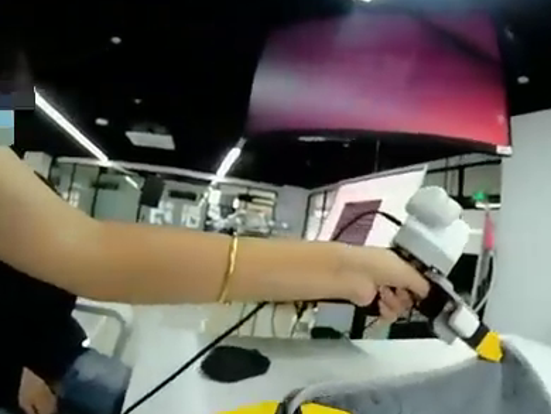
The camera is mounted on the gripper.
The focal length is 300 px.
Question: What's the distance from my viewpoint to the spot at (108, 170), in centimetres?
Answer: Roughly 513.9 cm

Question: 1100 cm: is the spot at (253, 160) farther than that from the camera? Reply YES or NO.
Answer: NO

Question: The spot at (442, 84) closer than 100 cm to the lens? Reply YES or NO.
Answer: YES

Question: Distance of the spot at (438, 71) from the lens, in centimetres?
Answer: Roughly 59.2 cm

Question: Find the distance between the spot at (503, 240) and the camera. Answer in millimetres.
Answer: Roughly 2456 mm

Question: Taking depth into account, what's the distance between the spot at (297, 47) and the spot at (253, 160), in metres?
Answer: Roughly 4.701 m

